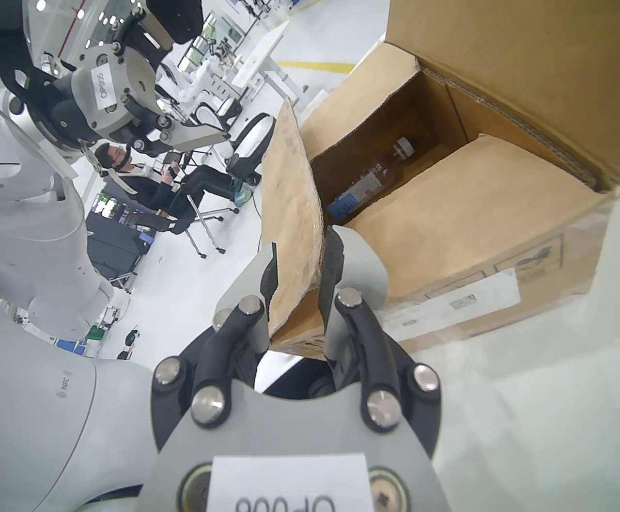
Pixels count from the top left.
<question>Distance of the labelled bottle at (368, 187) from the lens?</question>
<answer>35.2 centimetres</answer>
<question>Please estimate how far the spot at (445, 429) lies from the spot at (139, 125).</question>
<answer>39.5 centimetres</answer>
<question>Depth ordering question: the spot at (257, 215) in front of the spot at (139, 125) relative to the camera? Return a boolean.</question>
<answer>false</answer>
